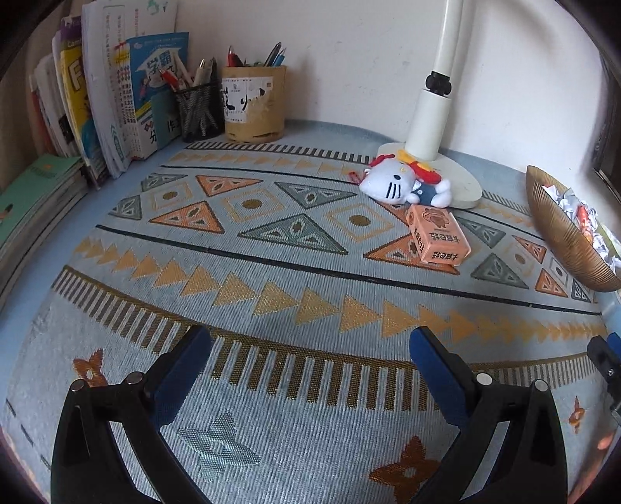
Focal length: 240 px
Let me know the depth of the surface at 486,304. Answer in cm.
15.2 cm.
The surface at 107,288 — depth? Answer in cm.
13.9 cm.
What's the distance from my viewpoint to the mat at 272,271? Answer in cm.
16.3 cm.
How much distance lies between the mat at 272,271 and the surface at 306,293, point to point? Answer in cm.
2.9 cm.
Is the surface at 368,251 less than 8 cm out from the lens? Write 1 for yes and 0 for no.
0
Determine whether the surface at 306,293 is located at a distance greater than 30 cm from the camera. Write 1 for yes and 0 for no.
0
